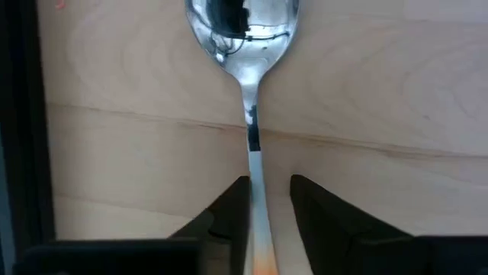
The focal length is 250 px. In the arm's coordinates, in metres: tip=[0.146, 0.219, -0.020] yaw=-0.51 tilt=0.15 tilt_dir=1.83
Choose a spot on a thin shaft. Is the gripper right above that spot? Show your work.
Thin shaft: pixel (254, 164)
Where the gripper would land: (268, 183)
Error right in the picture ≈ -0.005 m
Error up in the picture ≈ 0.012 m
Picture right, in the arm's axes = (cos(yaw), sin(yaw)) = (cos(-0.51), sin(-0.51)) = (0.873, -0.488)
Picture up, in the arm's axes = (-sin(yaw), cos(yaw)) = (0.488, 0.873)
Move = error right × picture right + error up × picture up = -0.005 × (0.873, -0.488) + 0.012 × (0.488, 0.873) = (0.001, 0.013) m
New position = tip + move = (0.146, 0.219) + (0.001, 0.013) = (0.147, 0.232) m
Length of the move = √(0.001² + 0.013²) = 0.013 m
Lined up (within 0.02 m)? 0.013 < 0.02, so yes
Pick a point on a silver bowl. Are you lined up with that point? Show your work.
Silver bowl: pixel (243, 27)
Where the gripper would land: (268, 183)
Error right in the picture ≈ -0.009 m
Error up in the picture ≈ 0.061 m
Picture right, in the arm's axes = (cos(yaw), sin(yaw)) = (cos(-0.51), sin(-0.51)) = (0.873, -0.488)
Picture up, in the arm's axes = (-sin(yaw), cos(yaw)) = (0.488, 0.873)
Move = error right × picture right + error up × picture up = -0.009 × (0.873, -0.488) + 0.061 × (0.488, 0.873) = (0.022, 0.058) m
New position = tip + move = (0.146, 0.219) + (0.022, 0.058) = (0.168, 0.277) m
Length of the move = √(0.022² + 0.058²) = 0.062 m
Lined up (within 0.02 m)? 0.062 ≥ 0.02, so no
